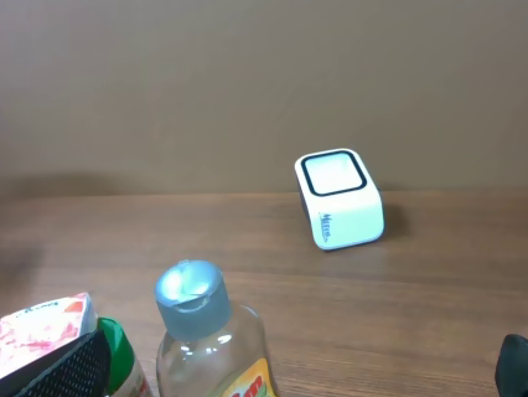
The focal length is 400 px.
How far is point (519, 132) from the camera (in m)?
0.544
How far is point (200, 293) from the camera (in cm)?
17.5
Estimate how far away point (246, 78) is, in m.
0.613
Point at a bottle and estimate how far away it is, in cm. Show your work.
Location: (217, 387)
Edge pixels: (157, 364), (264, 338)
Size in pixels = sqrt((264 - 157)**2 + (364 - 338)**2) = 110 px
Physical size ~ 5.3 cm
Depth = focal length * physical size / size in pixels = 400 * 5.3 / 110 = 19.3 cm
